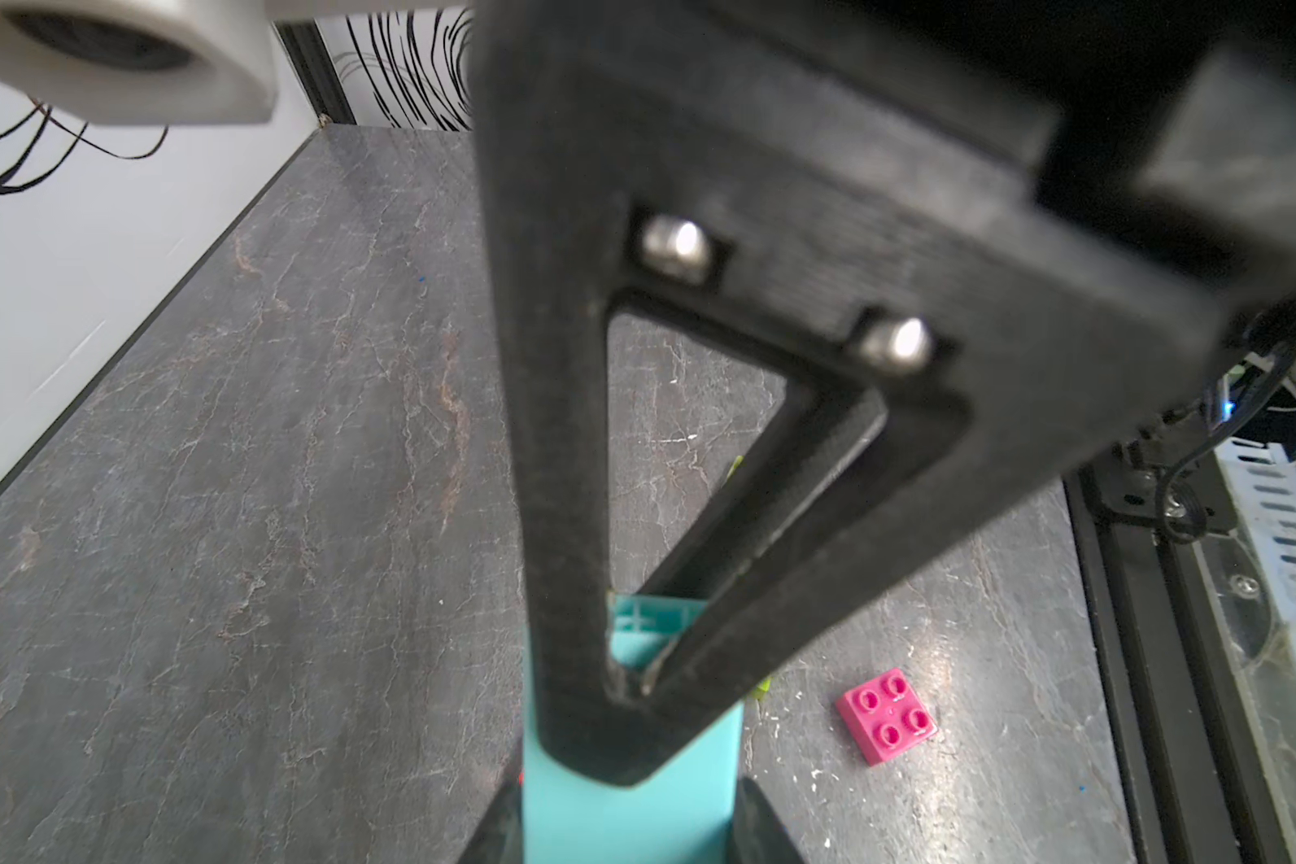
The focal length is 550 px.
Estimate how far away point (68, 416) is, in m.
0.436
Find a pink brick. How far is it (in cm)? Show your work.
Location: (882, 709)
Endpoints: (852, 735), (918, 697)
Size in the image = sqrt((918 - 852)**2 + (735 - 697)**2) = 76 px
Real size ~ 3.6 cm
Distance = focal length * real size / size in the image = 550 * 3.6 / 76 = 26.1 cm
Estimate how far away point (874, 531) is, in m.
0.058
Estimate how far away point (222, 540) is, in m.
0.357
